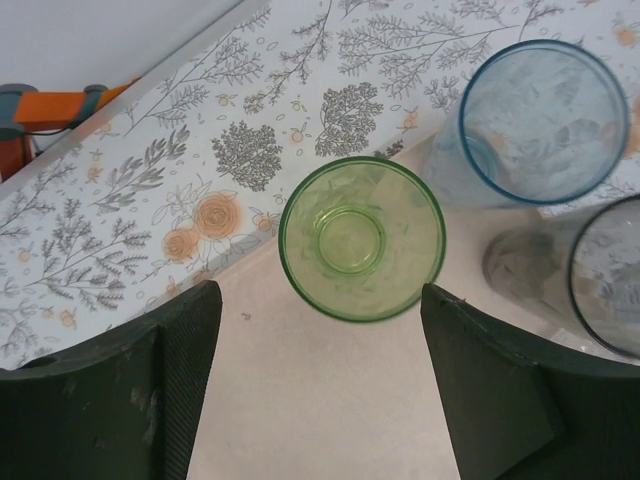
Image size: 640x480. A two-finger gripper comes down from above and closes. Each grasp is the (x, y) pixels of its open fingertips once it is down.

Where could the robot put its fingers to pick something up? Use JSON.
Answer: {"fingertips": [[287, 189], [358, 330]]}

